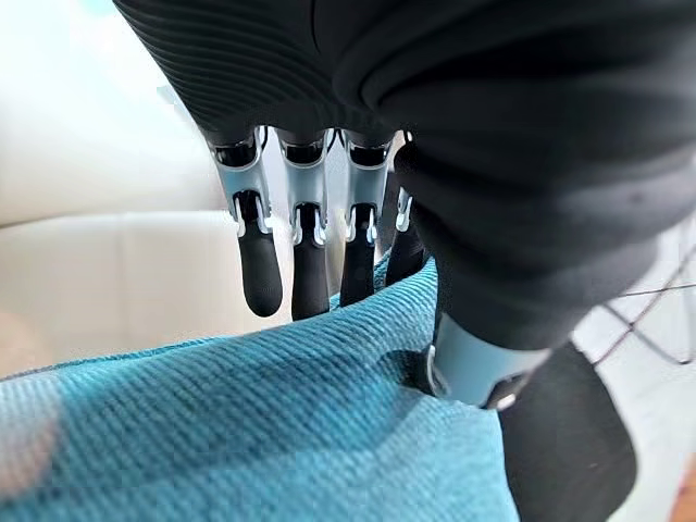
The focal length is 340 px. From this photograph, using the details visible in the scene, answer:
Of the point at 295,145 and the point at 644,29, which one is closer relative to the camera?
the point at 644,29

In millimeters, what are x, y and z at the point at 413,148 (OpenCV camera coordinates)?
(11, -24, 62)

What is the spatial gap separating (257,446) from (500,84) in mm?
81

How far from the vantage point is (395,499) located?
79 millimetres

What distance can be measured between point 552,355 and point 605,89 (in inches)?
9.18

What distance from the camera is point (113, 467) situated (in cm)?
7.2

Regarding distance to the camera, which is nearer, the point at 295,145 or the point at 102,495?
the point at 102,495

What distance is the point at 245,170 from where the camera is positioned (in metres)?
0.140

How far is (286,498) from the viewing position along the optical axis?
72 mm

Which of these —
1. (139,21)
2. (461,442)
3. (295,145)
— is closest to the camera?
(139,21)

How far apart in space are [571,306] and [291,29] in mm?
69

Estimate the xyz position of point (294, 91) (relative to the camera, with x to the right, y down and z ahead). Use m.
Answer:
(-0.014, -0.043, 0.078)

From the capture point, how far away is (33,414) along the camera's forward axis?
80 mm

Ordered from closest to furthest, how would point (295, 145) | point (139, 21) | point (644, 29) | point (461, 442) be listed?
point (644, 29) < point (139, 21) < point (461, 442) < point (295, 145)

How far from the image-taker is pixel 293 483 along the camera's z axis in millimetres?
74

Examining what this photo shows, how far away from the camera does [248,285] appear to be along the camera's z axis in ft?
0.529

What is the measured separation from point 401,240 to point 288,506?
11.7 centimetres

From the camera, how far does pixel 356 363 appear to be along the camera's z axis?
0.091m

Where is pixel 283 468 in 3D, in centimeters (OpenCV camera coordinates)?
(-1.6, 4.1, 7.5)

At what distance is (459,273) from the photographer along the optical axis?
0.063 meters

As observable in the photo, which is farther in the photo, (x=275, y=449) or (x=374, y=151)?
(x=374, y=151)

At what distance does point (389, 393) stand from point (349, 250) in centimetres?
9.2

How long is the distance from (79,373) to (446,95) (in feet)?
0.360
